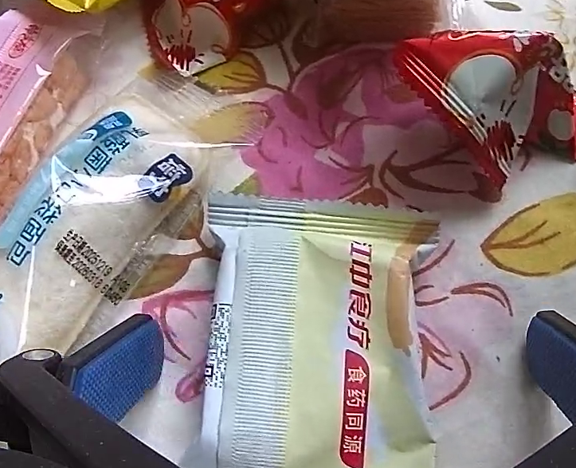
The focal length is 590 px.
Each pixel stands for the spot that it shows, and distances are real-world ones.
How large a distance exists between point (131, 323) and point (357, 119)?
9.4 centimetres

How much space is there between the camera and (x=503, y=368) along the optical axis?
14.7cm

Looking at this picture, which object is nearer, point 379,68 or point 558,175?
point 558,175

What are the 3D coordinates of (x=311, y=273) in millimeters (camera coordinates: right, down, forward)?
(6, 10, 148)

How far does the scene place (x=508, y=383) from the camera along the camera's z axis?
145 mm

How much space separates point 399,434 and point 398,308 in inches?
1.22

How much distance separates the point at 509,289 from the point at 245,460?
8.3 centimetres

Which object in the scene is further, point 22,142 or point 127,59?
point 127,59

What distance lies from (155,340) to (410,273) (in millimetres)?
66

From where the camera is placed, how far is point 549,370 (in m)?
0.127

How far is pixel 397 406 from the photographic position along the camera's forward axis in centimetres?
13.7

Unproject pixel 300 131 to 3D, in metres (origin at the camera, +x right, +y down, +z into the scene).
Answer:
(0.004, -0.031, 0.182)

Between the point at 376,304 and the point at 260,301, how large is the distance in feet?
0.093

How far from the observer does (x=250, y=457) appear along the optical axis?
0.132 metres

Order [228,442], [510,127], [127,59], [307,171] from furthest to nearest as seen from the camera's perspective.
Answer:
[127,59], [307,171], [510,127], [228,442]

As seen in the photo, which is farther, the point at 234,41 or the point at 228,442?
the point at 234,41

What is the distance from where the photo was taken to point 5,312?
139 millimetres

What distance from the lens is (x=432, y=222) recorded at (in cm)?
15.4

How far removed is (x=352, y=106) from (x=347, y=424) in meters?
0.099

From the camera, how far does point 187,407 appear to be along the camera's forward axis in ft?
0.488

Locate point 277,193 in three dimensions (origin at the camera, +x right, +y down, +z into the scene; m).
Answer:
(-0.003, -0.012, 0.174)

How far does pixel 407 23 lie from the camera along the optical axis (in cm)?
18.2

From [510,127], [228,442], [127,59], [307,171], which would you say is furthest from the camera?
[127,59]
